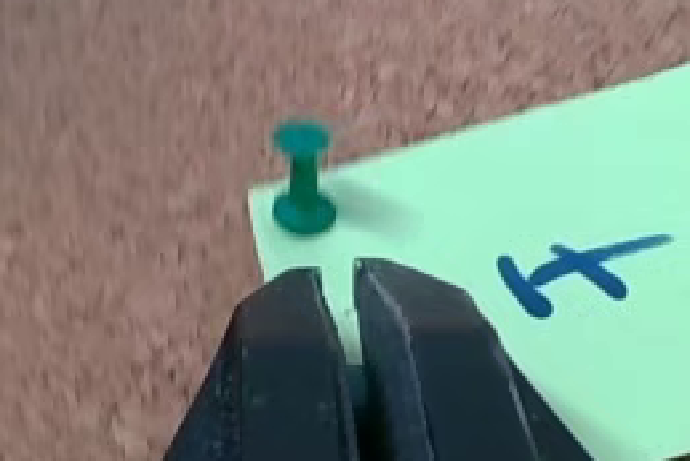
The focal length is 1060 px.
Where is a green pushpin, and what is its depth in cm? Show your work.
Pixel: (302, 209)
Edges: (305, 121), (305, 233)
Span in pixels = 233 − 121 = 112 px
Physical span ≈ 1.3 cm
Depth = focal length × physical span / span in pixels = 1060 × 1.3 / 112 = 12.3 cm
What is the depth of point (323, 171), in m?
0.132
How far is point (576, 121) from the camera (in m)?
0.129
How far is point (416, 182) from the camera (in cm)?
12.7
